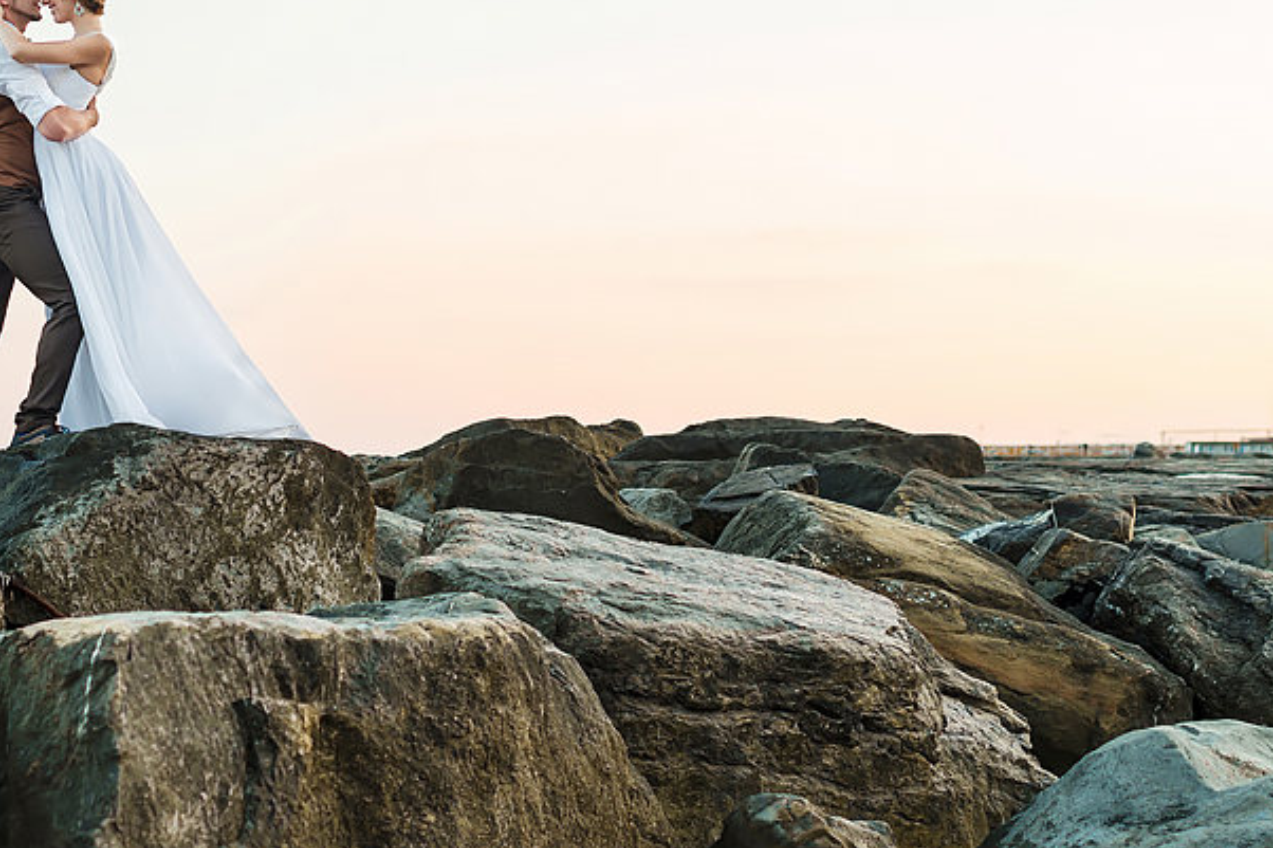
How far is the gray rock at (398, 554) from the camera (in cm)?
654.7
